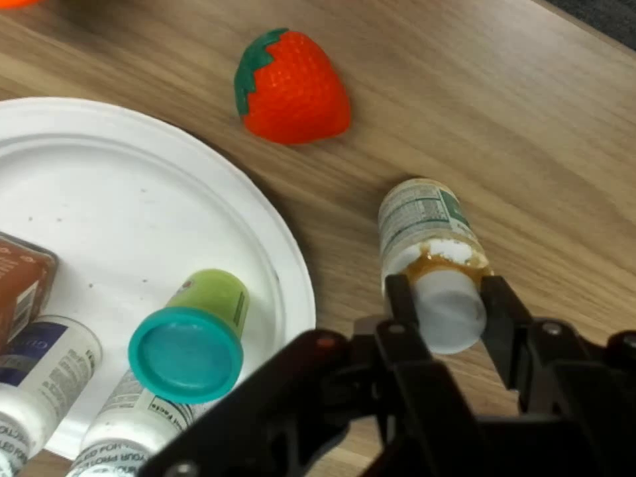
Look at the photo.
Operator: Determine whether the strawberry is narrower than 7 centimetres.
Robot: yes
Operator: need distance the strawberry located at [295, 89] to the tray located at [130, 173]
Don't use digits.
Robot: eleven centimetres
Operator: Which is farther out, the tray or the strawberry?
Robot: the tray
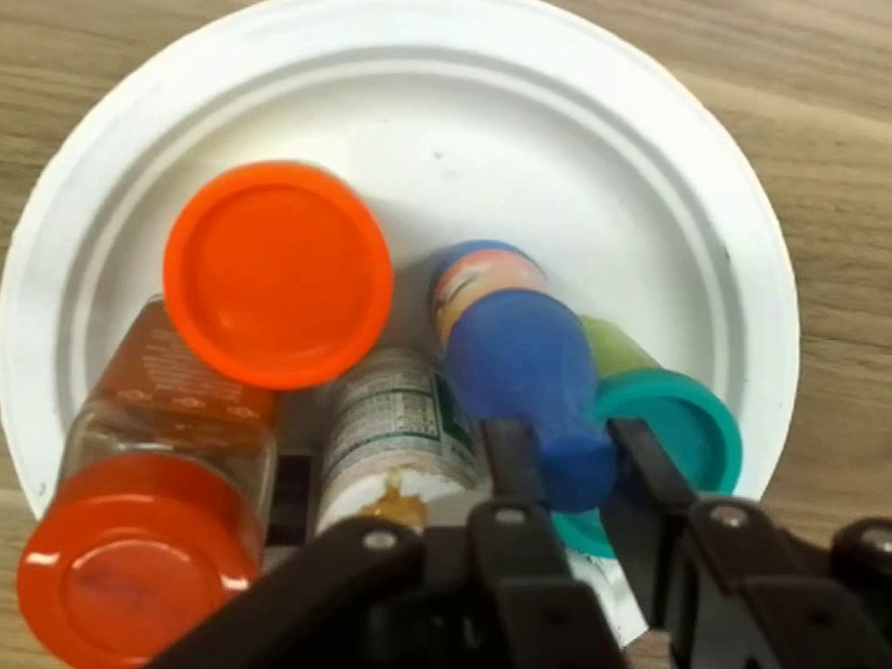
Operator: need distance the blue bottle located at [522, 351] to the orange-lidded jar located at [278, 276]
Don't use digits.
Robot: six centimetres
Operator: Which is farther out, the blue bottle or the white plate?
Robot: the white plate
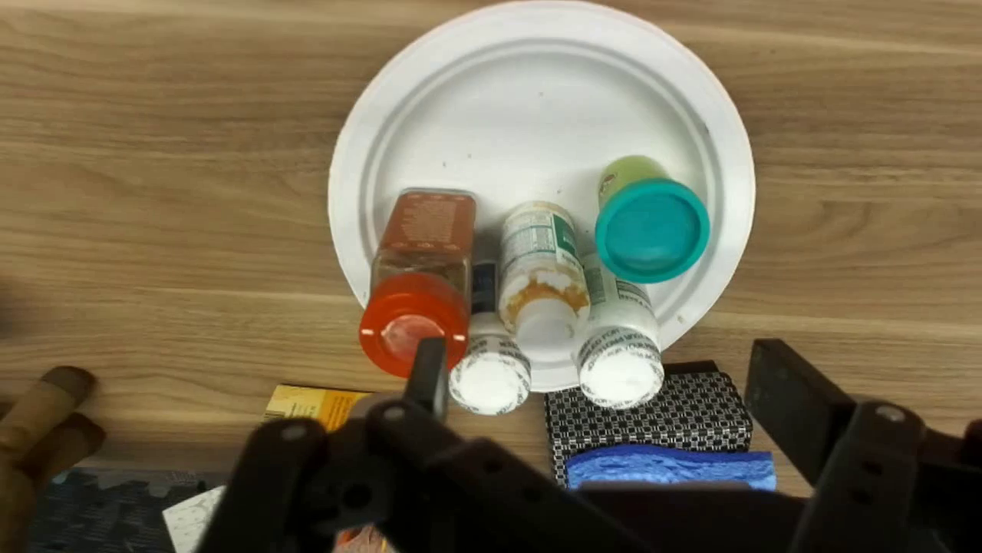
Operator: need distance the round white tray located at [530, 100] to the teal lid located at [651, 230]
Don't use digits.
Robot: nine centimetres
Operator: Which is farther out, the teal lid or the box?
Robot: the box
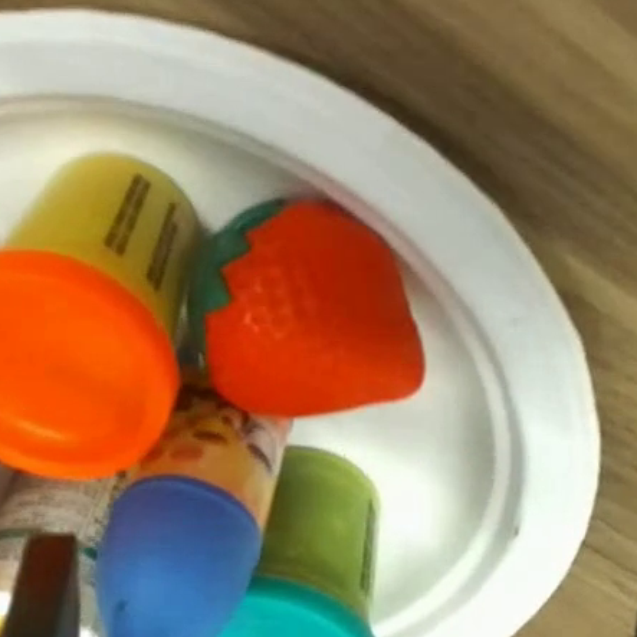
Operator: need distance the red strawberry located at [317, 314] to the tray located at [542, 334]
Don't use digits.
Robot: five centimetres
